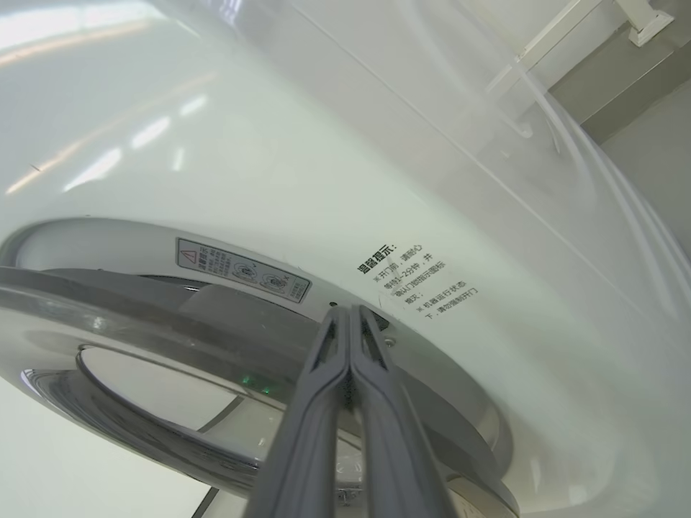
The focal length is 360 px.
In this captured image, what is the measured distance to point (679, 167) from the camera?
62.9 cm

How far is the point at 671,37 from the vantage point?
71.6cm

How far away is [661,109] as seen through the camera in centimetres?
73.7

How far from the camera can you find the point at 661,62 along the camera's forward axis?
2.349ft

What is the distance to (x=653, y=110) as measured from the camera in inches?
29.73

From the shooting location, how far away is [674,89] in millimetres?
734

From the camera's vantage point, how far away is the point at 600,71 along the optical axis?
0.861m

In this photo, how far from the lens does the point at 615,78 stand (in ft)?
2.634

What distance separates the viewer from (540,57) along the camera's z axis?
2.876 feet
